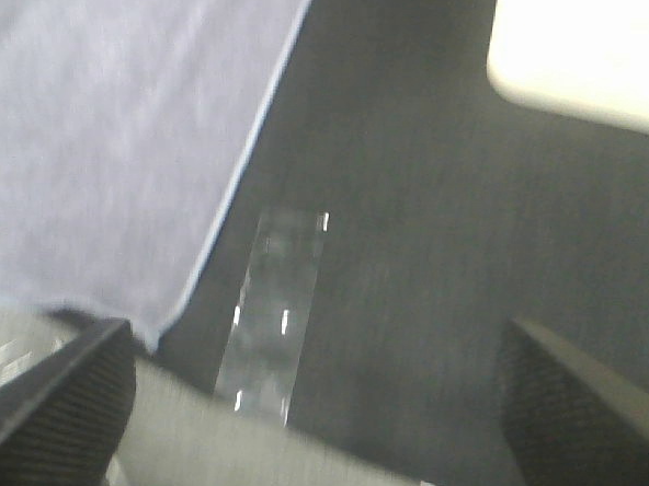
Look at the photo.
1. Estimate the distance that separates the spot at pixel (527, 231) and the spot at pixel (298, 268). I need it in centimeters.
15.2 centimeters
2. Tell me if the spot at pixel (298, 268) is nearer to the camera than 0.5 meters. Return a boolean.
true
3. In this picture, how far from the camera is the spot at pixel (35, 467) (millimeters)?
81 millimeters
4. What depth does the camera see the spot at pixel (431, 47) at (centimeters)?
41.6 centimeters
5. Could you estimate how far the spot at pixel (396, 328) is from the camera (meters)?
0.339 meters
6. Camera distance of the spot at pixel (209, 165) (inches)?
14.8 inches
